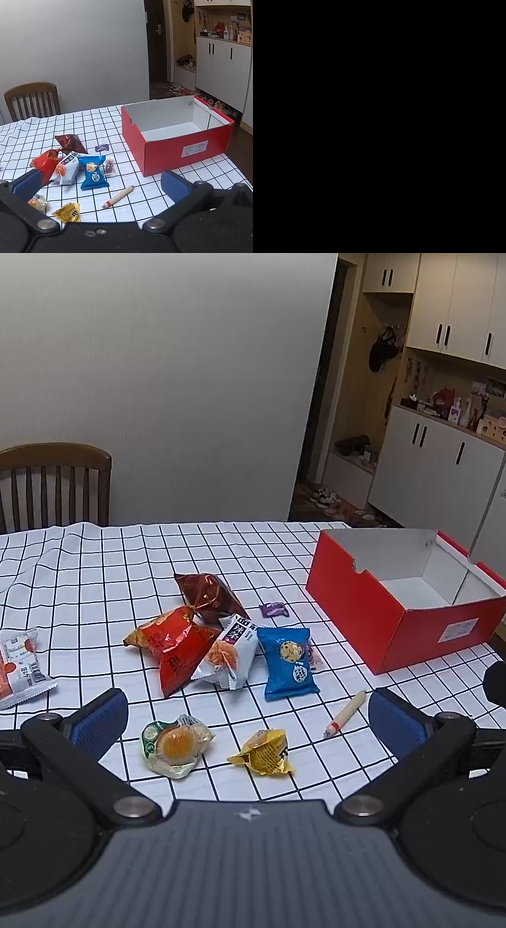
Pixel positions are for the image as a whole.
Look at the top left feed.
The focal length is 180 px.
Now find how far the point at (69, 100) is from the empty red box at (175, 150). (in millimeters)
1117
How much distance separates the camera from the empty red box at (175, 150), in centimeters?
41.3
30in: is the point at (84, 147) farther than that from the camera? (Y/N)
N.
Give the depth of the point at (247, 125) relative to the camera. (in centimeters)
178.0
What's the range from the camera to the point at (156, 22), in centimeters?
271.3
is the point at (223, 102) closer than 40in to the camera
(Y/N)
N.
